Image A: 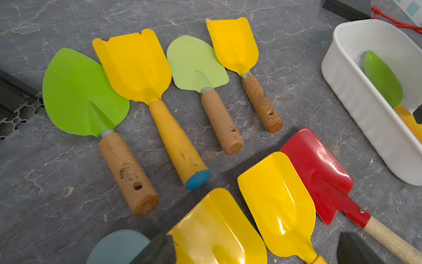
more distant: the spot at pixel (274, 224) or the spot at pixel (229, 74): The spot at pixel (229, 74)
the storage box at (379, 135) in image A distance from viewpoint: 273 mm
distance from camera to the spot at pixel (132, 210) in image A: 205 mm
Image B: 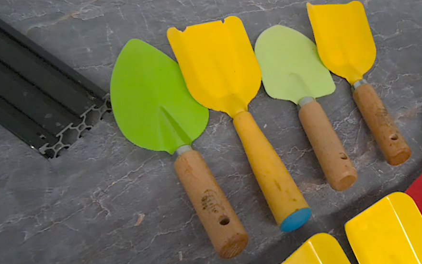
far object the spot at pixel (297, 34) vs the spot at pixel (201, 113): The spot at pixel (297, 34)
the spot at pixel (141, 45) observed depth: 314 mm
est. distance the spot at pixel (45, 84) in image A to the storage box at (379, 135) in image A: 389 mm
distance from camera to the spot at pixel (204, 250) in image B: 238 mm
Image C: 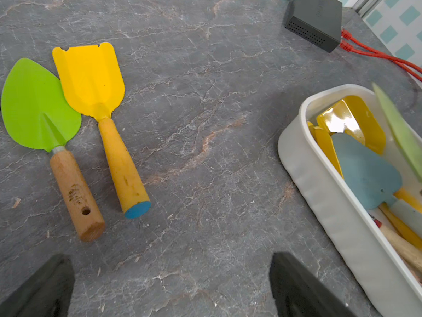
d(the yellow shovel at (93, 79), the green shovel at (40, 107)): 66 mm
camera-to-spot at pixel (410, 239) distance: 329 mm
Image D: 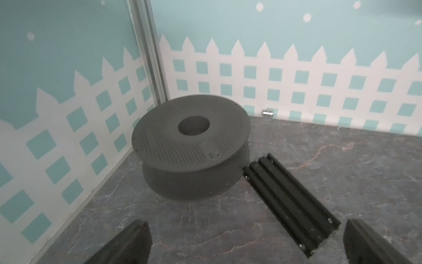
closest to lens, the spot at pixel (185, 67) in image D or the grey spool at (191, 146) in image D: The grey spool at (191, 146) in image D
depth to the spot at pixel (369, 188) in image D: 309 mm
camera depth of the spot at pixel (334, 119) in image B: 289 mm
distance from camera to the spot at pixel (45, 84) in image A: 262 mm
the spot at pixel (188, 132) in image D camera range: 395 mm
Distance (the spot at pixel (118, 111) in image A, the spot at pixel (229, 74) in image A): 146 mm
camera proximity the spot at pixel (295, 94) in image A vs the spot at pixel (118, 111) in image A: The spot at pixel (118, 111) in image A
